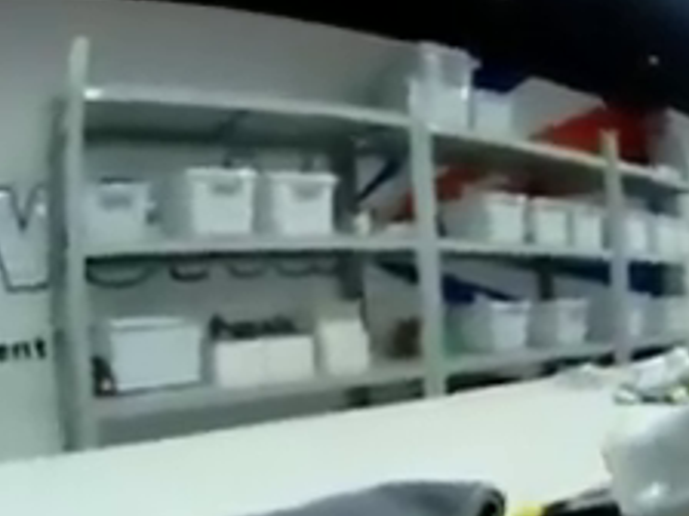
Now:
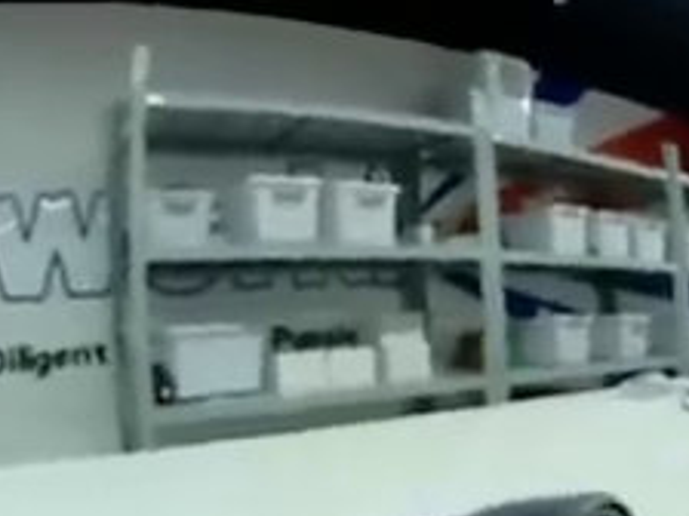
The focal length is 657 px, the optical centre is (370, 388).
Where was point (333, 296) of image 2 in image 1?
[271, 285]
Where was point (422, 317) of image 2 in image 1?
[360, 306]
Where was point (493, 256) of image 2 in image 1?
[430, 245]
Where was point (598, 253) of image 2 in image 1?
[536, 240]
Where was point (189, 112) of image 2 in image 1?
[127, 105]
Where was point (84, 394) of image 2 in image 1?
[24, 388]
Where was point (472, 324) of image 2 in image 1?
[409, 311]
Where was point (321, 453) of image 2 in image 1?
[256, 449]
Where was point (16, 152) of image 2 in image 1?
out of view
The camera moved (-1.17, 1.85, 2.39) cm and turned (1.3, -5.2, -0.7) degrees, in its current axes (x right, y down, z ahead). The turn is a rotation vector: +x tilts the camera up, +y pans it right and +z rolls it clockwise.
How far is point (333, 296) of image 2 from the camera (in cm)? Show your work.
In image 1: (271, 285)
Lens distortion: small
Corrected for the turn = (271, 285) rotated by (-1.3, 5.2, 0.7) degrees = (333, 300)
Disparity in y = 300 − 296 = 4 px, too small to triangulate
Estimated depth ≈ 309.6 cm
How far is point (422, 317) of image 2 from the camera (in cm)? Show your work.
In image 1: (360, 306)
Lens distortion: small
Corrected for the turn = (360, 306) rotated by (-1.3, 5.2, 0.7) degrees = (421, 321)
Disparity in y = 321 − 317 = 4 px, too small to triangulate
Estimated depth ≈ 323.1 cm
